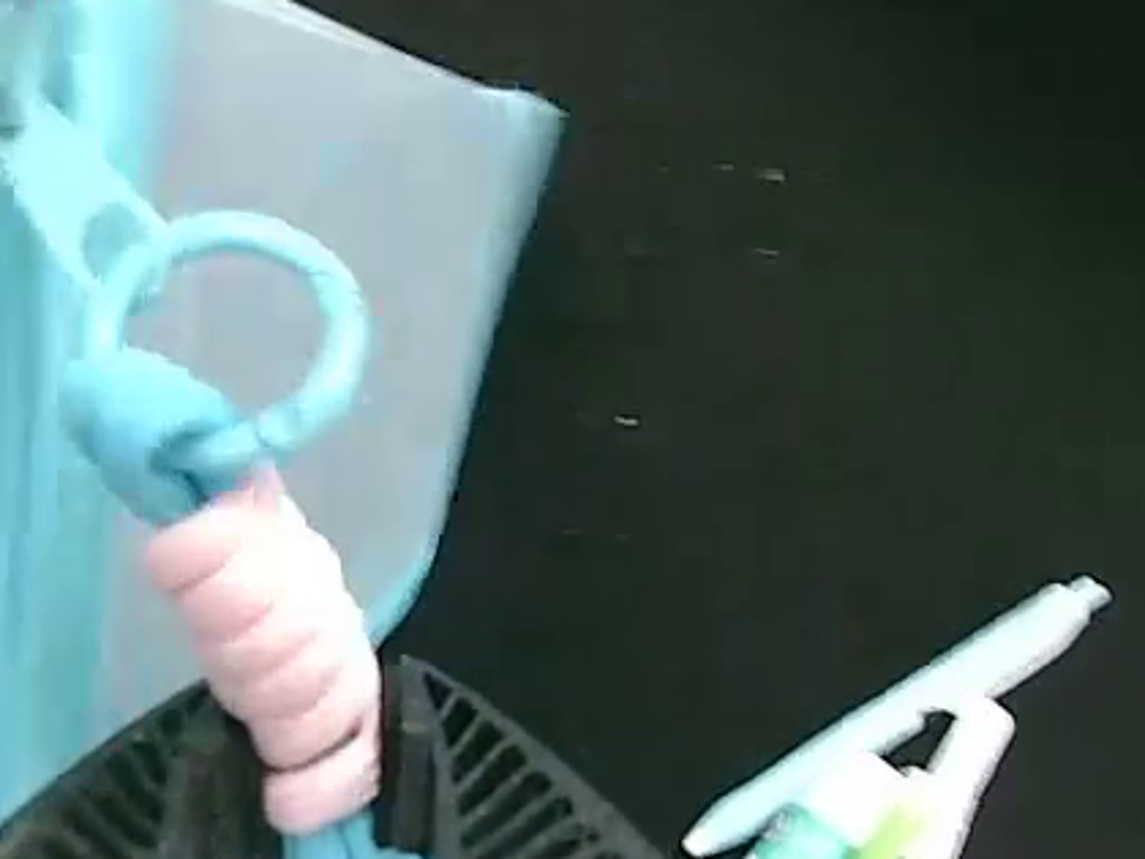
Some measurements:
(1) The pink ribbed charm and the white pen at (1020, 642): which is further from the camera? Use a full sentence.
Solution: Comparing the pink ribbed charm with the white pen at (1020, 642), the object at greater depth is the white pen.
